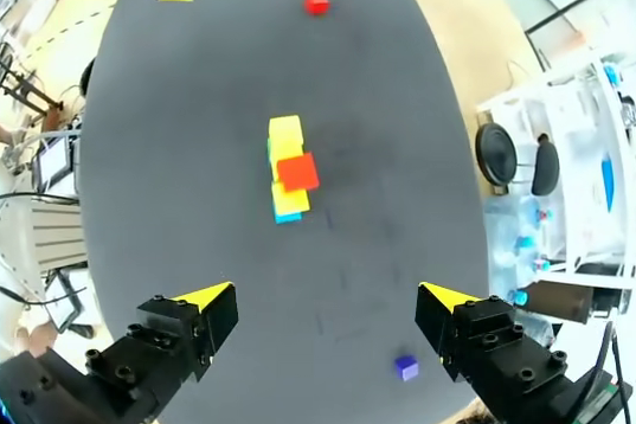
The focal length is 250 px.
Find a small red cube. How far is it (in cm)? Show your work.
Location: (297, 174)
Edges: (278, 178), (315, 169)
Size in pixels = √((315 − 278)² + (178 − 169)²) = 38 px
Actual size ≈ 3.2 cm
Distance = focal length × actual size ÷ size in pixels = 250 × 3.2 ÷ 38 = 21.1 cm
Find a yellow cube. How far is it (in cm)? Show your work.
Location: (295, 201)
Edges: (274, 199), (307, 194)
Size in pixels = √((307 − 274)² + (199 − 194)²) = 33 px
Actual size ≈ 3.2 cm
Distance = focal length × actual size ÷ size in pixels = 250 × 3.2 ÷ 33 = 24.2 cm
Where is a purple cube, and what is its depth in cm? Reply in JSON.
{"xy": [405, 364], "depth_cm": 33.4}
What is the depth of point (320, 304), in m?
0.323
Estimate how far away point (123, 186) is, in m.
0.257
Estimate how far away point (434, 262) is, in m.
0.377
